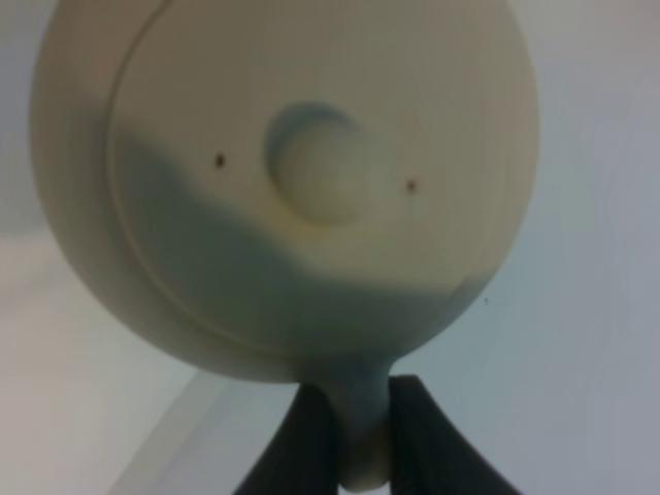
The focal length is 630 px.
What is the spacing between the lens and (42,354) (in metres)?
0.257

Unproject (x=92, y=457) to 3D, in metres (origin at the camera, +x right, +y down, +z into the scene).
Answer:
(-0.124, 0.107, 0.327)

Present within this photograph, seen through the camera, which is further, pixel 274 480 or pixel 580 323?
pixel 580 323

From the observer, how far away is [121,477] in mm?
352

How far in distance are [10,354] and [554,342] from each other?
0.230 m

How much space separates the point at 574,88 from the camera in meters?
0.237

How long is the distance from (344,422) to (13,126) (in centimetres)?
13.9

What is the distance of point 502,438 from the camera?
314 millimetres

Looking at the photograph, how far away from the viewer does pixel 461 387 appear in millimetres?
306

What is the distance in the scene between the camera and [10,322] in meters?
0.236

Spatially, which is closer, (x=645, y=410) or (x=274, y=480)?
(x=274, y=480)

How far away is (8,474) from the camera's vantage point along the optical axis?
11.83 inches

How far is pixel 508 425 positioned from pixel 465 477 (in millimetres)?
246

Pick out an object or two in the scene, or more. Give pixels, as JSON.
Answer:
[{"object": "loop handle", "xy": [360, 453]}]

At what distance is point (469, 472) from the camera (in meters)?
0.083

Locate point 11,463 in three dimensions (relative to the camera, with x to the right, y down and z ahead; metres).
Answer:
(-0.150, 0.101, 0.297)

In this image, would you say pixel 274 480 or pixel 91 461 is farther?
pixel 91 461

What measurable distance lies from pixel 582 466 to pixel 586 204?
0.134 m
